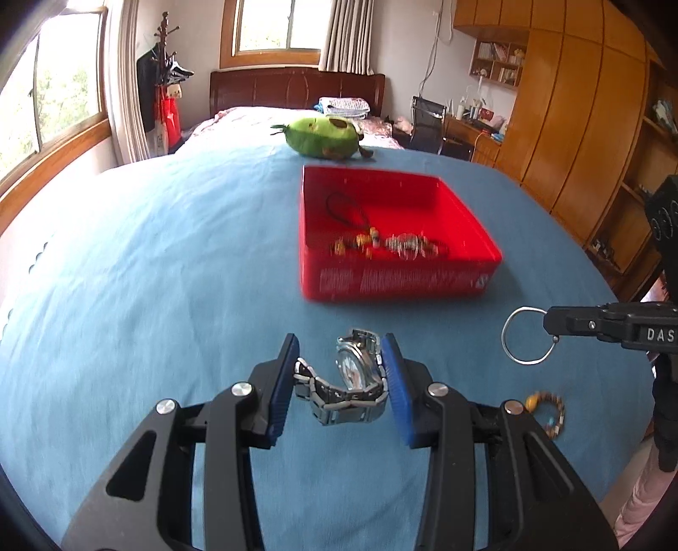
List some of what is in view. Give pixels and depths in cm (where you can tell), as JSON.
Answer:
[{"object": "thin silver bangle", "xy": [527, 337]}, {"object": "green plush toy", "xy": [324, 138], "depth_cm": 54.1}, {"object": "link band", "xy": [351, 382]}, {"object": "red rectangular box", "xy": [398, 282], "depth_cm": 28.3}, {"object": "blue cloth-covered table", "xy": [148, 263], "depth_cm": 29.7}, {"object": "amber bead", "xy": [531, 403], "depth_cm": 20.9}]

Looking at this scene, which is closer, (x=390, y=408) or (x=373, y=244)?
(x=390, y=408)

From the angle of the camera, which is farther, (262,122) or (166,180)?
(262,122)

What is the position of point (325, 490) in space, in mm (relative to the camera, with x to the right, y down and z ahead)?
(-12, 170, 158)

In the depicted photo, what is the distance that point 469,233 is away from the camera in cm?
35.9

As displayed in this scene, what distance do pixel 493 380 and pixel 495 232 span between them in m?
0.334

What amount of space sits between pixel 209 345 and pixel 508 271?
44.6 cm

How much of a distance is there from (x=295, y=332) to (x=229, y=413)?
0.195 metres

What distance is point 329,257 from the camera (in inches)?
9.74

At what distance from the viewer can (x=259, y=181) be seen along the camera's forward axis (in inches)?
18.81

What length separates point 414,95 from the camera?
2.338 meters

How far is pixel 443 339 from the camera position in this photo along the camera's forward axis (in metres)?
0.272

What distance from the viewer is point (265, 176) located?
1.615ft

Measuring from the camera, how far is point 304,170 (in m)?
0.390

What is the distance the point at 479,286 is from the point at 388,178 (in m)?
0.241

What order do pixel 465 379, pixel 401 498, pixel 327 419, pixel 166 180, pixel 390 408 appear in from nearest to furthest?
pixel 327 419
pixel 401 498
pixel 390 408
pixel 465 379
pixel 166 180

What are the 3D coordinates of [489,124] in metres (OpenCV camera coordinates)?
(1.702, -1.763, 2.230)

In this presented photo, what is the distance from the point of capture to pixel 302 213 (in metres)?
0.293
